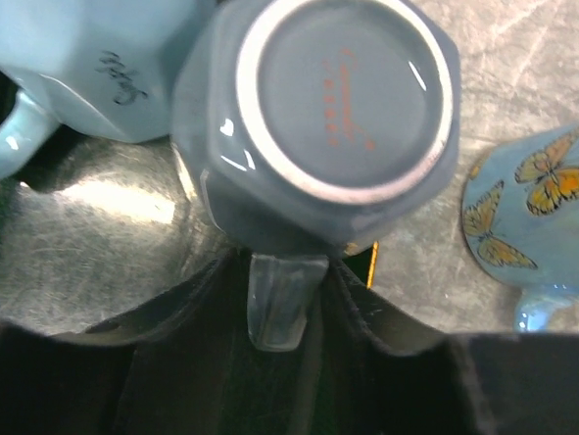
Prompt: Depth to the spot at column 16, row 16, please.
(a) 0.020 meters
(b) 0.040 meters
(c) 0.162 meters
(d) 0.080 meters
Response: (d)

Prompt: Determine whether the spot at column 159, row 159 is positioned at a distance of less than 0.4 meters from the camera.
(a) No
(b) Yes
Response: (b)

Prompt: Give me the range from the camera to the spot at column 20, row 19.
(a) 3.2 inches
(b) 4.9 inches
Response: (a)

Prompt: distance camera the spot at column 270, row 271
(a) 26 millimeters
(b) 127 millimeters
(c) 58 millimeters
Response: (b)

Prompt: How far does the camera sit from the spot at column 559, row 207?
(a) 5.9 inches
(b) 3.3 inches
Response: (a)

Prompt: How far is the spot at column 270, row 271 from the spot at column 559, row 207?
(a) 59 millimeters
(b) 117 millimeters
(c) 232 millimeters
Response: (b)

